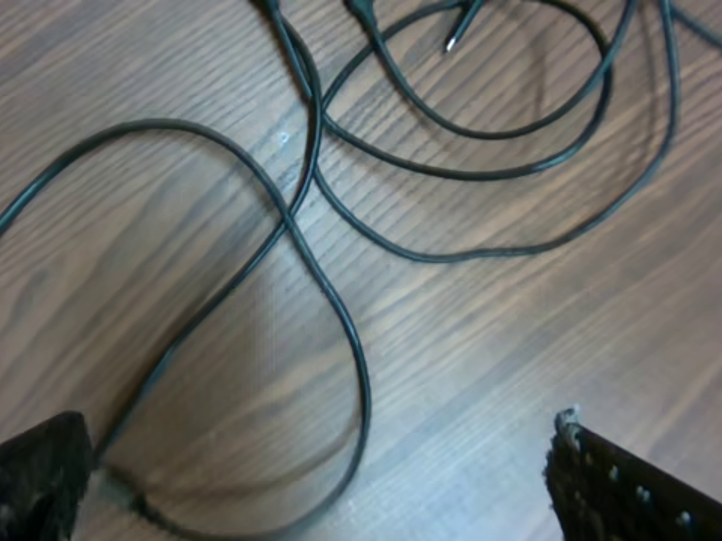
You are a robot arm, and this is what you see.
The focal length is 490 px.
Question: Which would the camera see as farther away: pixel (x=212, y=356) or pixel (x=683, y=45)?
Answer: Pixel (x=683, y=45).

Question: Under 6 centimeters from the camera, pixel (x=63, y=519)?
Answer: Nope.

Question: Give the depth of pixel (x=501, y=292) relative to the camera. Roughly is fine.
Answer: Approx. 29 centimeters.

